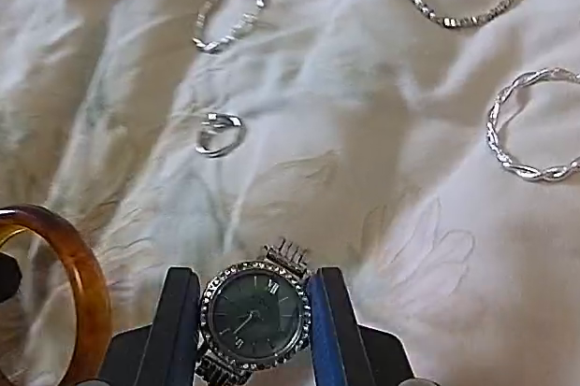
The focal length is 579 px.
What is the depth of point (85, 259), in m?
0.179
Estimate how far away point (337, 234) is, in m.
0.177
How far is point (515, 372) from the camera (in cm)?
12.5
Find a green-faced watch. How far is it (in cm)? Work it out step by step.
Position in the image: (256, 316)
Endpoints: (225, 269), (278, 366)
Apparent span = √((278 − 225)² + (366 − 269)²) = 111 px
True span ≈ 2.3 cm
Depth = focal length × true span ÷ apparent span = 579 × 2.3 ÷ 111 = 12.0 cm
